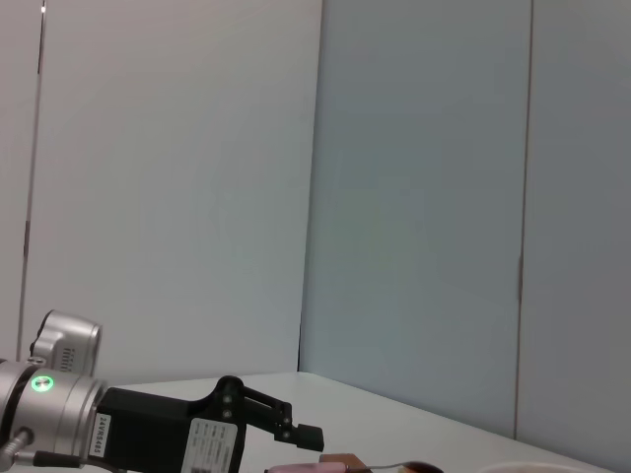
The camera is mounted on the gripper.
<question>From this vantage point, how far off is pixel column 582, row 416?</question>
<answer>60.2 centimetres.</answer>
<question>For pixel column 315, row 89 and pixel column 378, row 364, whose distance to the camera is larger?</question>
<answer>Pixel column 315, row 89.</answer>
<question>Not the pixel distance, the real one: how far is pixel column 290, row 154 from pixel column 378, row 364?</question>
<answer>35.7 centimetres.</answer>
